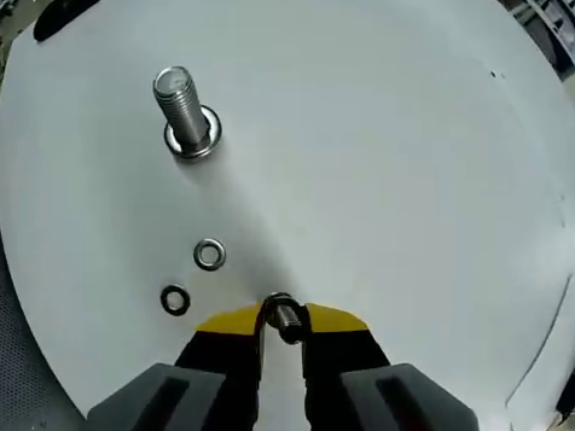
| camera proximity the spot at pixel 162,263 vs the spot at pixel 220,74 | spot at pixel 162,263 |
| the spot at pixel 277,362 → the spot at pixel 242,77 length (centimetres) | 20 |
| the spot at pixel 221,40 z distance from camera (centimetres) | 17 |
